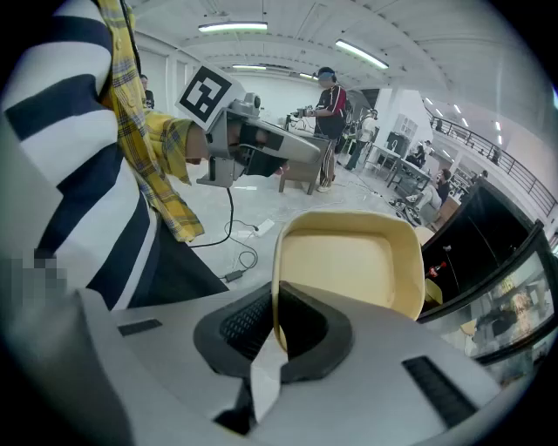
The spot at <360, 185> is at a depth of 2.43 meters.
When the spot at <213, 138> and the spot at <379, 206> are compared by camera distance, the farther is the spot at <379, 206>.
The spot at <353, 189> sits 2.22 meters from the camera.
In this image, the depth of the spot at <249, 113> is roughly 0.14 meters.
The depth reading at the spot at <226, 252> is 1.03 meters.
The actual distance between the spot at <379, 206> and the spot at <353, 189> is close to 0.55 meters.
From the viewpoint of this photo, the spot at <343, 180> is 2.42 meters away.
